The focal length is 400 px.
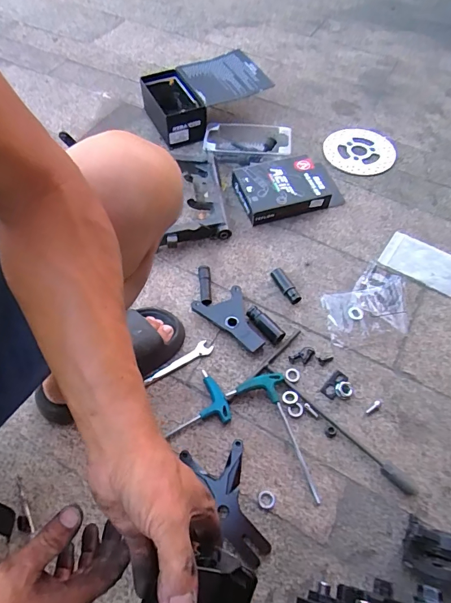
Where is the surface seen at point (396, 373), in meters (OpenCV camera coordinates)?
(0.290, 0.123, 0.683)

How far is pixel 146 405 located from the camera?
0.292m

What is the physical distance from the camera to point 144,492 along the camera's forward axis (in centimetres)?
26.0

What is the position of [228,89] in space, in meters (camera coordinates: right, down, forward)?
(0.006, -0.537, 1.003)

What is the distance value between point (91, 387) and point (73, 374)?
0.055 feet

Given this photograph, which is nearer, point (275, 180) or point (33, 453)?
point (33, 453)

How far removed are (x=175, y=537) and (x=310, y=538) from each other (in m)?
0.390

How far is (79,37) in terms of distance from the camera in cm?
120.7

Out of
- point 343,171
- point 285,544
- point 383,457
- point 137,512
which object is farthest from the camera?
point 343,171

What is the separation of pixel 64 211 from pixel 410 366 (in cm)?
62.3

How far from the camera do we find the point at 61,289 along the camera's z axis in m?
0.282

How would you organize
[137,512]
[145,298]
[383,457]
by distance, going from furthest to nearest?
[145,298]
[383,457]
[137,512]

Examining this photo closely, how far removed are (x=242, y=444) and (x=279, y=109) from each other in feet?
2.861

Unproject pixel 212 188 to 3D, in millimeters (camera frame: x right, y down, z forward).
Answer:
(-30, -250, 882)

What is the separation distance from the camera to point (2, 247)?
0.951 feet

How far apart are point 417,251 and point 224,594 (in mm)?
741

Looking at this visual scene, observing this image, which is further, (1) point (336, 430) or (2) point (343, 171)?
(2) point (343, 171)

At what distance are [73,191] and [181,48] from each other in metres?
1.153

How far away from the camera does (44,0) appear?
128.5 centimetres

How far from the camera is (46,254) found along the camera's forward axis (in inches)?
11.03

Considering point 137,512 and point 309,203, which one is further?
point 309,203

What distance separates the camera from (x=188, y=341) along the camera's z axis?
712 millimetres

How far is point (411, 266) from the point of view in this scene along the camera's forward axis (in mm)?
799
